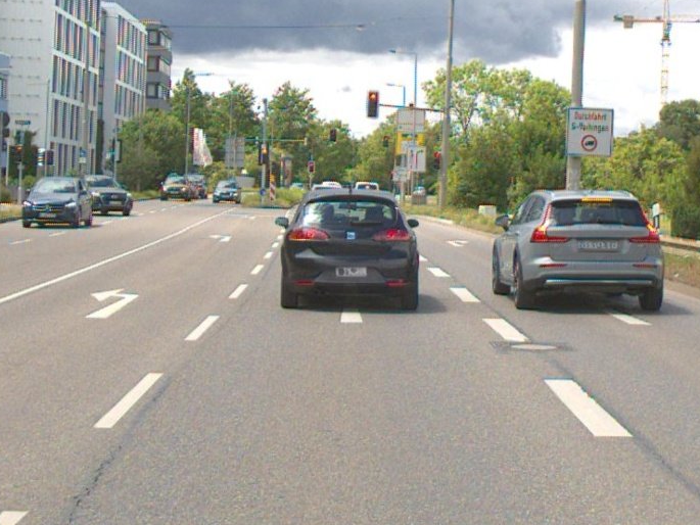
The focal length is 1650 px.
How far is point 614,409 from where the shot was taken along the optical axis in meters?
11.5

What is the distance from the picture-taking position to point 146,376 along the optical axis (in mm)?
13299

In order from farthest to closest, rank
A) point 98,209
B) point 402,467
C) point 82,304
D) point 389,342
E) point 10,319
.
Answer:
1. point 98,209
2. point 82,304
3. point 10,319
4. point 389,342
5. point 402,467

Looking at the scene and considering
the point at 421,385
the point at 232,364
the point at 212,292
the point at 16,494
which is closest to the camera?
the point at 16,494

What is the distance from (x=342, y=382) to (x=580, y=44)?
1282 inches

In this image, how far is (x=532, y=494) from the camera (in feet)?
27.2

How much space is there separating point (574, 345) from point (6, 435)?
7168 mm

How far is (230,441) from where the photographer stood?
998 centimetres

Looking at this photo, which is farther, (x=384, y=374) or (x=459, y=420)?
(x=384, y=374)

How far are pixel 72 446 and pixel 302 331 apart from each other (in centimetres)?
772

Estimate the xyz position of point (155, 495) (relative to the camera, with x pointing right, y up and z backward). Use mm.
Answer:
(-962, -1104, -8277)

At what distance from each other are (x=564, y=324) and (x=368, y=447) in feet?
29.1

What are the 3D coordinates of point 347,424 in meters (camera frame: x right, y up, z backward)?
(-0.01, -0.99, -10.71)

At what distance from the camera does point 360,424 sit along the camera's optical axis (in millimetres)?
10716

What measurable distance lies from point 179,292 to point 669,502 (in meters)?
15.4

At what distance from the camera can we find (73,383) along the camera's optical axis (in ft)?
41.5

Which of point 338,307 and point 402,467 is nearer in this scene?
point 402,467

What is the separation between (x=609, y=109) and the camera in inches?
1734

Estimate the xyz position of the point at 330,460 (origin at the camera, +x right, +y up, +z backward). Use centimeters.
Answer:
(-11, -107, -942)

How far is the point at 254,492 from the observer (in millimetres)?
8366

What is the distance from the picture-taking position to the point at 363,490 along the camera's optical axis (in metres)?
8.46

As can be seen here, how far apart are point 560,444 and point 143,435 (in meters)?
2.56

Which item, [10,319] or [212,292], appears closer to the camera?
[10,319]
